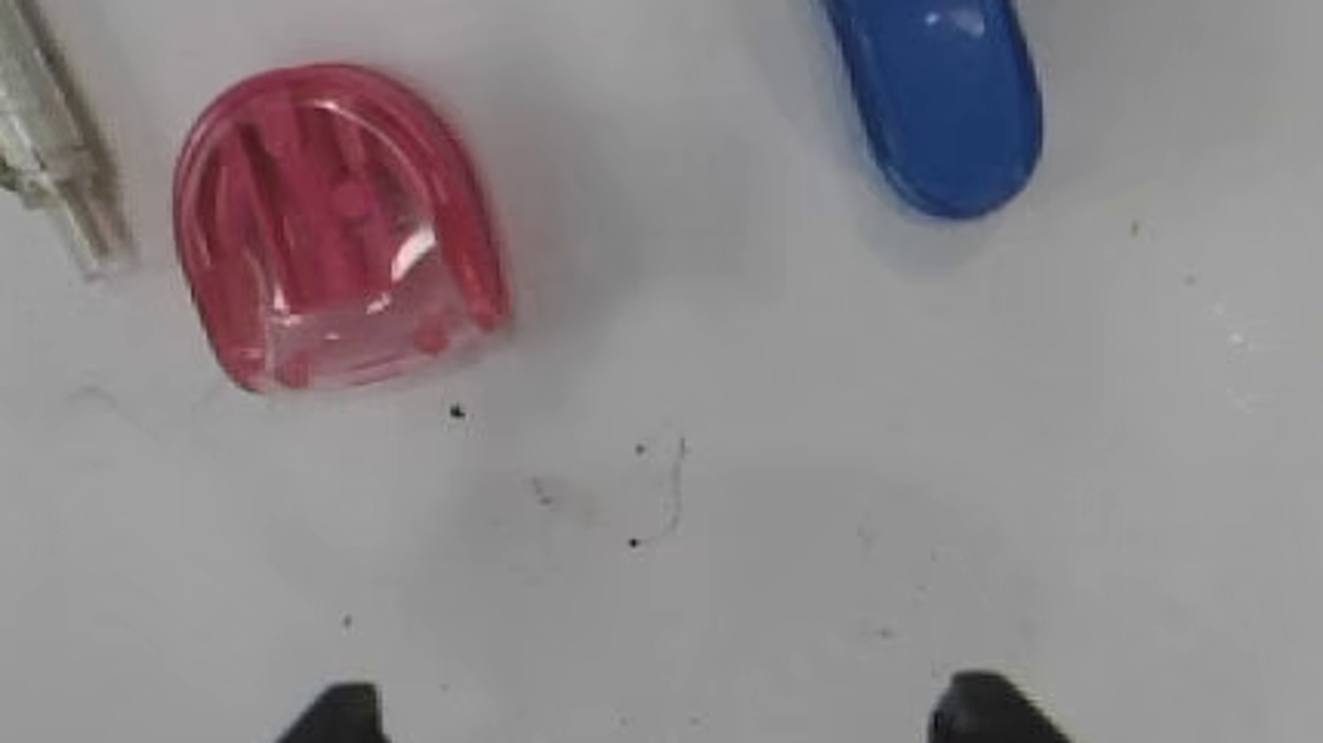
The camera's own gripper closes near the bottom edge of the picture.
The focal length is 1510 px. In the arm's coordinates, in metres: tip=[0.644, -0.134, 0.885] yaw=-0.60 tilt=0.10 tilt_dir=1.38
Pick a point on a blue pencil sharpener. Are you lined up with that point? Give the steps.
Blue pencil sharpener: at (920, 29)
Spot straight below the gripper: (667, 372)
Offset right in the image ~ 0.028 m
Offset up in the image ~ 0.048 m
Image right, in the arm's axes = (cos(yaw), sin(yaw)) = (cos(-0.60), sin(-0.60)) = (0.825, -0.565)
Image up, in the arm's axes = (-sin(yaw), cos(yaw)) = (0.565, 0.825)
Move = offset right * image right + offset up * image up = 0.028 * (0.825, -0.565) + 0.048 * (0.565, 0.825) = (0.050, 0.024) m
New position = tip + move = (0.644, -0.134) + (0.050, 0.024) = (0.694, -0.110) m
Length of the move = sqrt(0.050**2 + 0.024**2) = 0.055 m
Lined up (within 0.02 m)? 0.055 >= 0.02, so no
